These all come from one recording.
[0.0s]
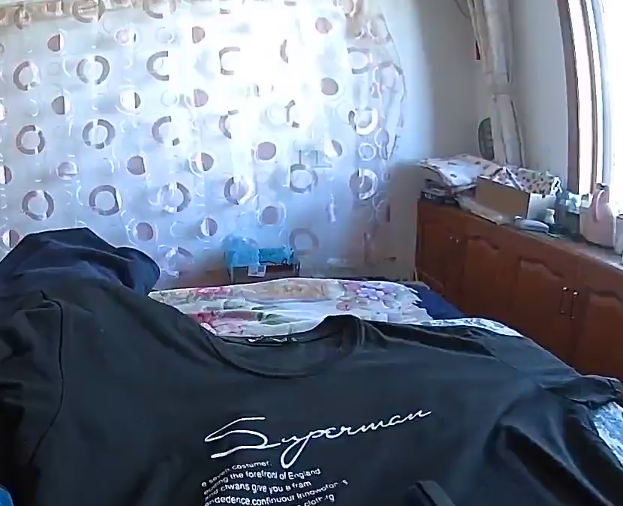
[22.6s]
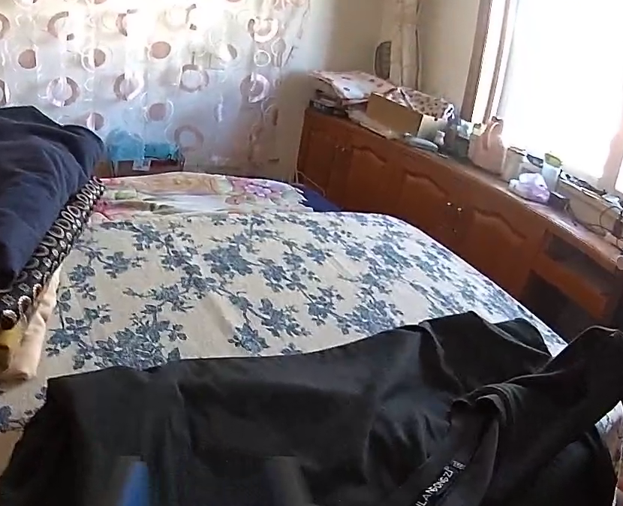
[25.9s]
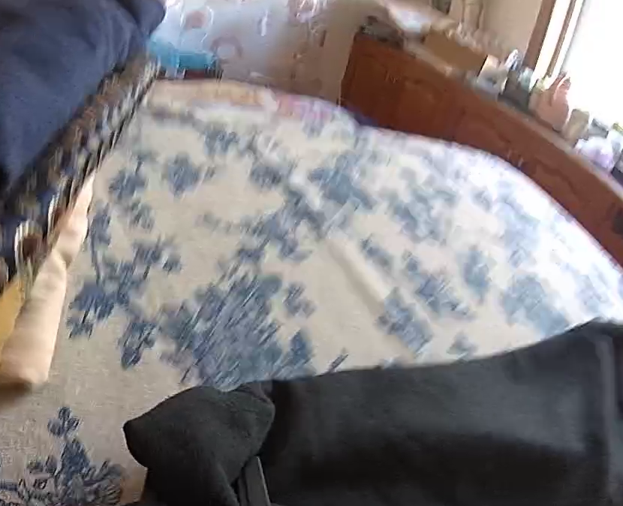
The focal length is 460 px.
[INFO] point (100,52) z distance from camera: 0.20 m.
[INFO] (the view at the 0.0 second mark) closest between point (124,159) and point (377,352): Point (377,352).
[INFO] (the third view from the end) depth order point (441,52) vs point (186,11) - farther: Point (441,52).
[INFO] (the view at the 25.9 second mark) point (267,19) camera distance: 1.93 m.
